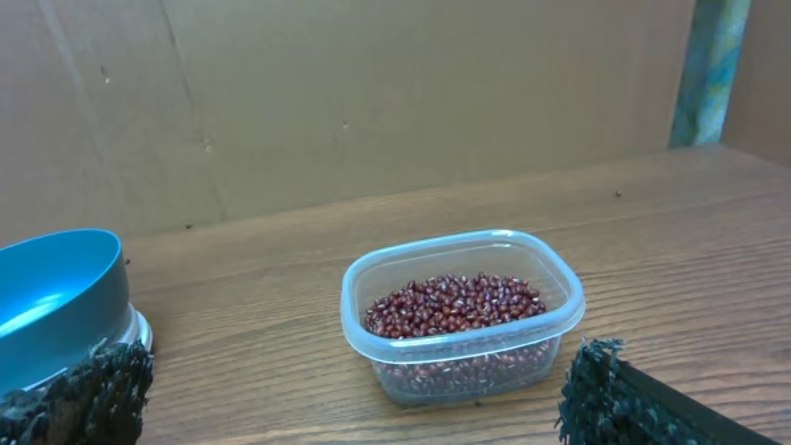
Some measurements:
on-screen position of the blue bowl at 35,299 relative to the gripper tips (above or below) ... Above.
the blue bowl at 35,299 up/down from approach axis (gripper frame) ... Down 17.1 centimeters.
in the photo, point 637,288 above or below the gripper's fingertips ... Above.
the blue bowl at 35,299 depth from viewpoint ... 39.9 centimeters.
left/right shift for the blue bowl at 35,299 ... Left 30.8 centimeters.
